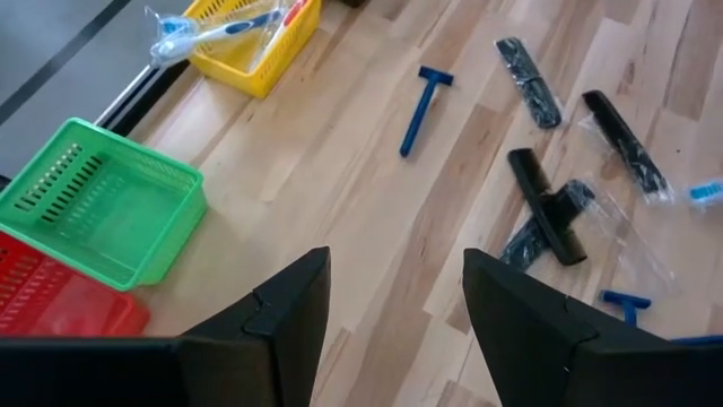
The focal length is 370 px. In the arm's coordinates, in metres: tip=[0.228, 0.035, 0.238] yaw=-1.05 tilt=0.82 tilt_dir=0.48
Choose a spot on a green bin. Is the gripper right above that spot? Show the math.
Green bin: pixel (104, 201)
Spot straight below the gripper: (365, 351)
Gap right in the picture ≈ -0.264 m
Gap up in the picture ≈ 0.137 m
Picture right, in the arm's axes = (cos(yaw), sin(yaw)) = (cos(-1.05), sin(-1.05)) = (0.498, -0.867)
Picture up, in the arm's axes = (-sin(yaw), cos(yaw)) = (0.867, 0.498)
Move = gap right * picture right + gap up * picture up = -0.264 * (0.498, -0.867) + 0.137 * (0.867, 0.498) = (-0.013, 0.297) m
New position = tip + move = (0.228, 0.035) + (-0.013, 0.297) = (0.215, 0.332) m
Length of the move = sqrt((-0.013)^2 + 0.297^2) = 0.297 m
Lined up (within 0.02 m)? 0.297 >= 0.02, so no
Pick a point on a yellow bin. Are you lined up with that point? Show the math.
Yellow bin: pixel (217, 63)
Spot straight below the gripper: (365, 351)
Gap right in the picture ≈ -0.149 m
Gap up in the picture ≈ 0.254 m
Picture right, in the arm's axes = (cos(yaw), sin(yaw)) = (cos(-1.05), sin(-1.05)) = (0.498, -0.867)
Picture up, in the arm's axes = (-sin(yaw), cos(yaw)) = (0.867, 0.498)
Move = gap right * picture right + gap up * picture up = -0.149 * (0.498, -0.867) + 0.254 * (0.867, 0.498) = (0.146, 0.256) m
New position = tip + move = (0.228, 0.035) + (0.146, 0.256) = (0.374, 0.291) m
Length of the move = sqrt(0.146^2 + 0.256^2) = 0.295 m
Lined up (within 0.02 m)? 0.295 >= 0.02, so no
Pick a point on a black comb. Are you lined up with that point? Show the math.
Black comb: pixel (621, 137)
Spot straight below the gripper: (365, 351)
Gap right in the picture ≈ 0.268 m
Gap up in the picture ≈ 0.205 m
Picture right, in the arm's axes = (cos(yaw), sin(yaw)) = (cos(-1.05), sin(-1.05)) = (0.498, -0.867)
Picture up, in the arm's axes = (-sin(yaw), cos(yaw)) = (0.867, 0.498)
Move = gap right * picture right + gap up * picture up = 0.268 * (0.498, -0.867) + 0.205 * (0.867, 0.498) = (0.311, -0.130) m
New position = tip + move = (0.228, 0.035) + (0.311, -0.130) = (0.539, -0.095) m
Length of the move = sqrt(0.311^2 + (-0.130)^2) = 0.337 m
Lined up (within 0.02 m)? 0.337 >= 0.02, so no
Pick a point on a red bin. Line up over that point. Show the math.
Red bin: pixel (57, 303)
Spot straight below the gripper: (365, 351)
Gap right in the picture ≈ -0.285 m
Gap up in the picture ≈ 0.039 m
Picture right, in the arm's axes = (cos(yaw), sin(yaw)) = (cos(-1.05), sin(-1.05)) = (0.498, -0.867)
Picture up, in the arm's axes = (-sin(yaw), cos(yaw)) = (0.867, 0.498)
Move = gap right * picture right + gap up * picture up = -0.285 * (0.498, -0.867) + 0.039 * (0.867, 0.498) = (-0.108, 0.267) m
New position = tip + move = (0.228, 0.035) + (-0.108, 0.267) = (0.120, 0.302) m
Length of the move = sqrt((-0.108)^2 + 0.267^2) = 0.288 m
Lined up before the move (within 0.02 m)? 0.288 >= 0.02, so no
